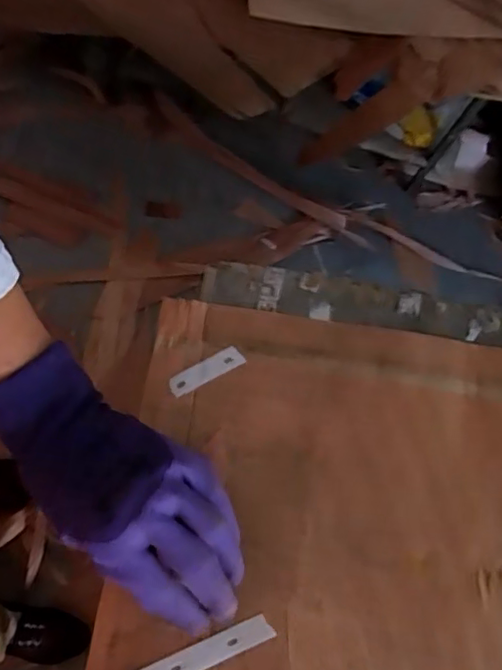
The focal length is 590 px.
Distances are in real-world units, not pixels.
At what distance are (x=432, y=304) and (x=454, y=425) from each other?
3.10 inches

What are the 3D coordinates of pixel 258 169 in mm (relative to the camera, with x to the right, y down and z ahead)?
(16, -412, 1512)

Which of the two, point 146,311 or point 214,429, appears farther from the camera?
point 146,311

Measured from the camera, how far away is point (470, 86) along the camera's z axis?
116.9 cm

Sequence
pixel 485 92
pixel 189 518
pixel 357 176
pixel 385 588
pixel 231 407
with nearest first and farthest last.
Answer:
pixel 189 518 → pixel 385 588 → pixel 231 407 → pixel 485 92 → pixel 357 176

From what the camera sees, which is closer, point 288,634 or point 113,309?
point 288,634

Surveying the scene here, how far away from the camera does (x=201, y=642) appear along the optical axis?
1.018ft

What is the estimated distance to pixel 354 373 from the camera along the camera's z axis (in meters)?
0.37

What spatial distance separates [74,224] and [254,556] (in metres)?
1.17

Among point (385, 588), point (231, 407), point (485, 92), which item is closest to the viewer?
point (385, 588)

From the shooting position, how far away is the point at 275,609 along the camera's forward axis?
31.6cm

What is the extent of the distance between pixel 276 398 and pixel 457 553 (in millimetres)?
134

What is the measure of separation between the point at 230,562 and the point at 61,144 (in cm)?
137.6

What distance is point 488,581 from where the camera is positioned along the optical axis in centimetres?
33.1

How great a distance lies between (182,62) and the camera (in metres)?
1.17

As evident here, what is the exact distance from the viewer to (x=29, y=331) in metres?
0.30

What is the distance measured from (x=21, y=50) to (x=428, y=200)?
1025 millimetres

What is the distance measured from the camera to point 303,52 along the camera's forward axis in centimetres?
107.8

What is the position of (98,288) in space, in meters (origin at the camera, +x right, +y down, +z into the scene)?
(-0.340, -0.102, 1.297)

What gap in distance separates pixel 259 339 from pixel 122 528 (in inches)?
5.83

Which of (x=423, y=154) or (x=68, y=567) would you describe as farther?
(x=423, y=154)

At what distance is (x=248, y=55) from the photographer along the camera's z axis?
1.10m

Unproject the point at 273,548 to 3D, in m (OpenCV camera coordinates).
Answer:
(0.012, 0.121, 0.327)
